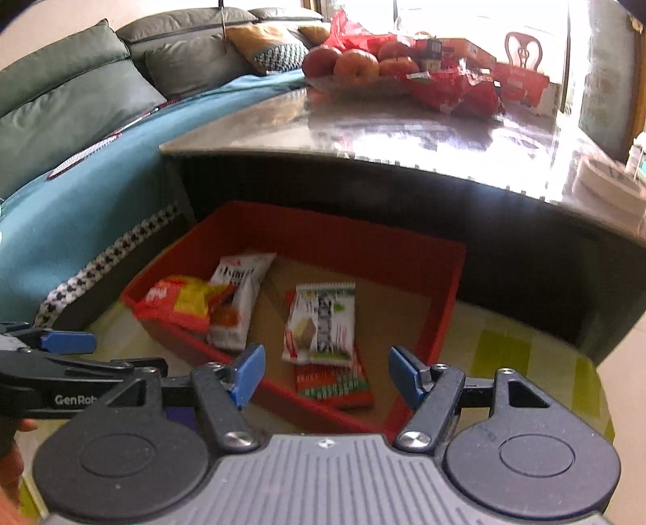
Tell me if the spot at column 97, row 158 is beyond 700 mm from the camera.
no
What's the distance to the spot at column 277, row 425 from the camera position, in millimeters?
Maybe 227 mm.
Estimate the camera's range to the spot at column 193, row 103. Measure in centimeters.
The spot at column 193, row 103 sits about 64 cm away.
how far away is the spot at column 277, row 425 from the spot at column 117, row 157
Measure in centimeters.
Approximately 42 cm.
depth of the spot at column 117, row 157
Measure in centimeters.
Looks like 34 cm.
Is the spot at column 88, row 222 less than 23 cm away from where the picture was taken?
no
